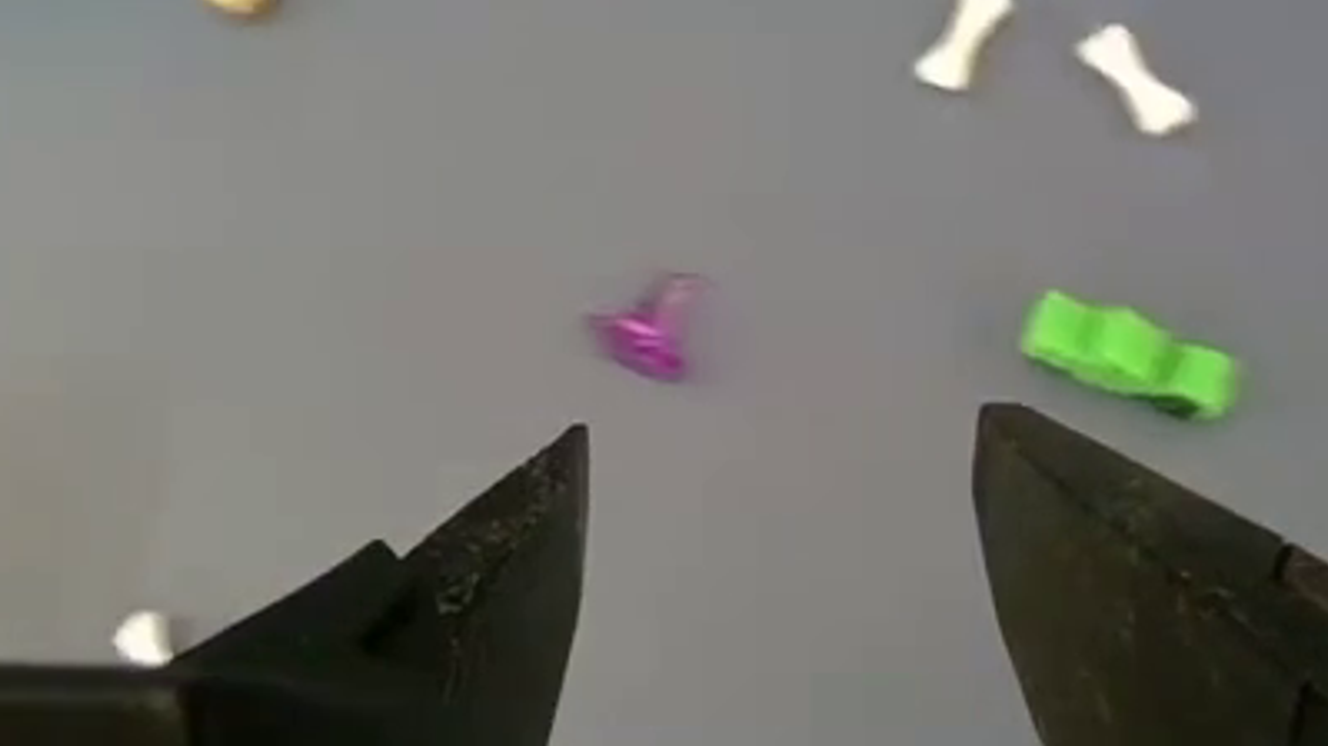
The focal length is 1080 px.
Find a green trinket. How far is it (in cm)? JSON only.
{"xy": [1129, 354], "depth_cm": 18.4}
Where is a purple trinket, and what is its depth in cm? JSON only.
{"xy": [647, 328], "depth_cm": 22.3}
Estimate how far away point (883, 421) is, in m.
0.207
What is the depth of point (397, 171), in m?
0.261
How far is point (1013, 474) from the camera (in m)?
0.094
